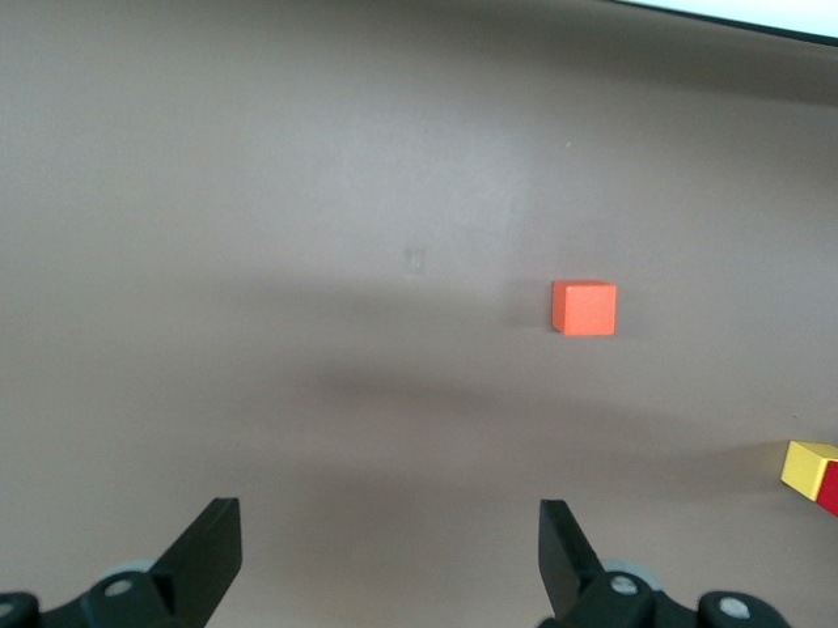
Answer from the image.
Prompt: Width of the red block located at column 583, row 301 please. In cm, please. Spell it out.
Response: six centimetres

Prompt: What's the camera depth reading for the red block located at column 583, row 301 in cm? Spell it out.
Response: fifty centimetres

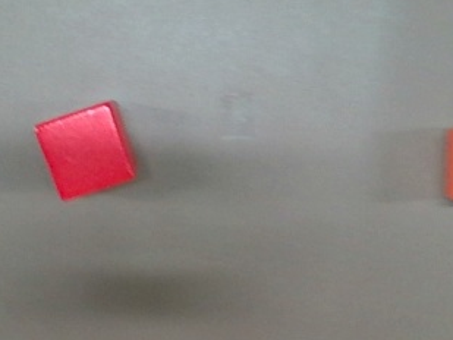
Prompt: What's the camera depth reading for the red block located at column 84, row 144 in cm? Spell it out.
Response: thirty-five centimetres

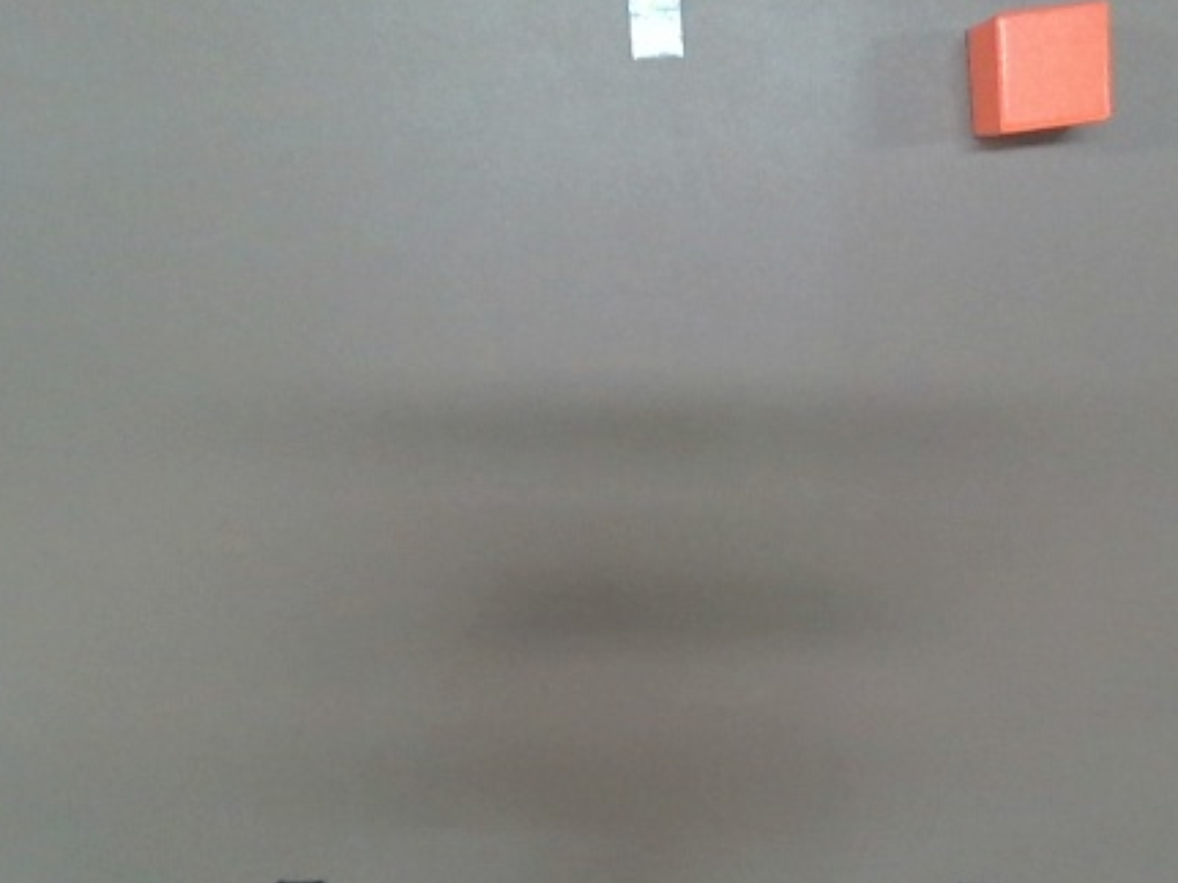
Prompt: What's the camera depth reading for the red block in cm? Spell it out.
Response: forty-six centimetres

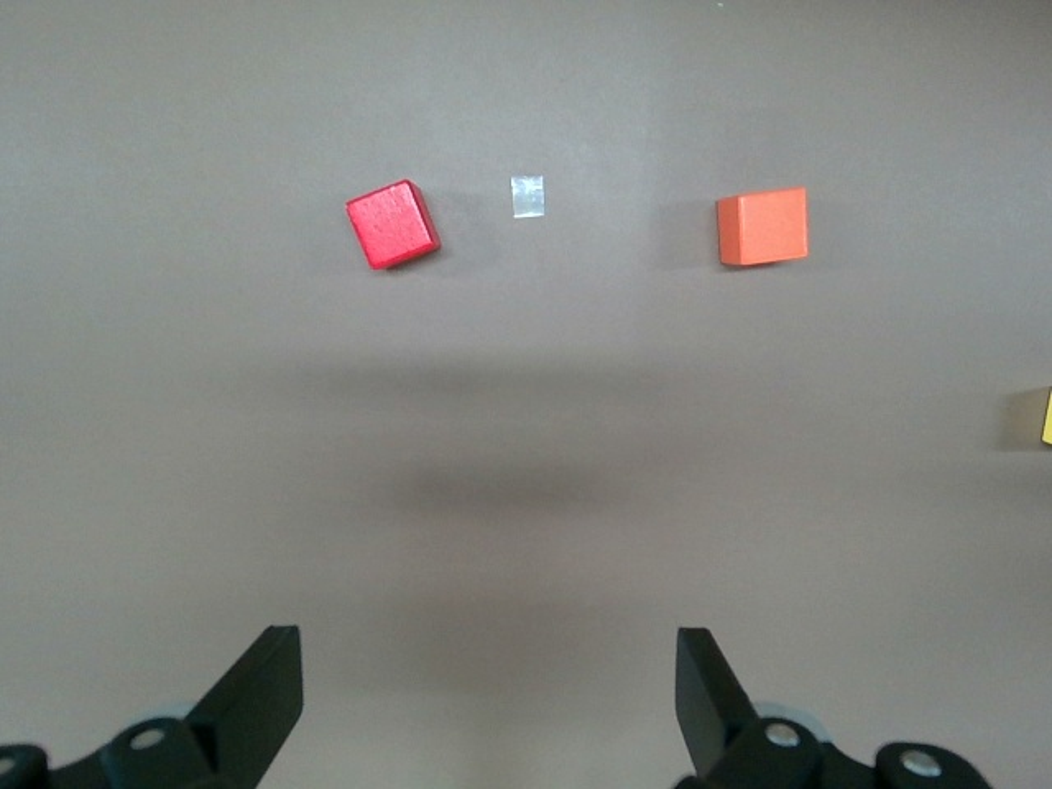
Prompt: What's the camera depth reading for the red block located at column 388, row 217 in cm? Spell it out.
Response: forty-five centimetres

